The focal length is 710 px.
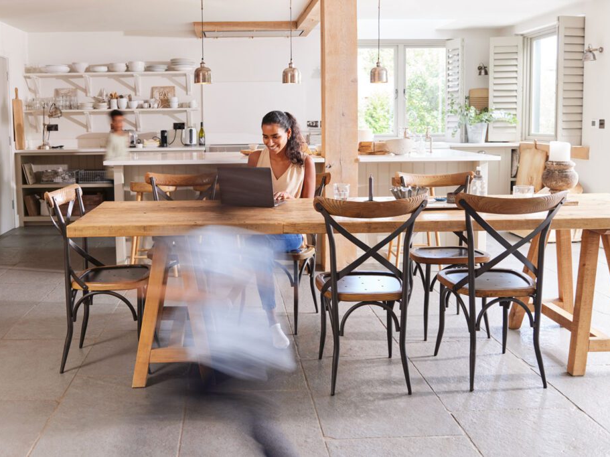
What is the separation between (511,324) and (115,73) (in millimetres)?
6645

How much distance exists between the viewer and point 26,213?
875cm

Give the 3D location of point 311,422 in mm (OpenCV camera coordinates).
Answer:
(27, 781, 2869)

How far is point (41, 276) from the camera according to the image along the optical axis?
5734 millimetres

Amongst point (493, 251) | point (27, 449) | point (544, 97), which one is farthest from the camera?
point (544, 97)

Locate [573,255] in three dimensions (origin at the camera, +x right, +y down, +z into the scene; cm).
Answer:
(236, 24, 625)

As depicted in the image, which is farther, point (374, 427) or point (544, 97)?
point (544, 97)

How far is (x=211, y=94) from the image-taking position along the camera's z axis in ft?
31.0

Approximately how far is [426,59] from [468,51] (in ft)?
1.83

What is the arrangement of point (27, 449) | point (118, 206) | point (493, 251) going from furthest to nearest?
1. point (493, 251)
2. point (118, 206)
3. point (27, 449)

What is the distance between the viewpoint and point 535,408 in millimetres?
2989

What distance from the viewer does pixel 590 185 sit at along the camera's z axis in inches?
280

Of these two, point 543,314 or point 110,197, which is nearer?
point 543,314

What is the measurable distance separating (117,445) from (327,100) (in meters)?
3.43

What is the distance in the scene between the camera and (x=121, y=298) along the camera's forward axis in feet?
11.6

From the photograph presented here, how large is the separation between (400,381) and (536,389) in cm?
61

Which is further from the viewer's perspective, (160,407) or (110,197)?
(110,197)

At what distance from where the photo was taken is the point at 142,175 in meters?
6.11

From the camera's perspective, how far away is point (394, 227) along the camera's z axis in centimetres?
320

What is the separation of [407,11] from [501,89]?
1.69 meters

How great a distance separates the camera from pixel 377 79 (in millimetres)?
6486

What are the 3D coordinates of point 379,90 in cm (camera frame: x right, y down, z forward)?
(102, -188, 970)

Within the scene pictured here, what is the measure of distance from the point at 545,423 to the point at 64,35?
27.2 feet
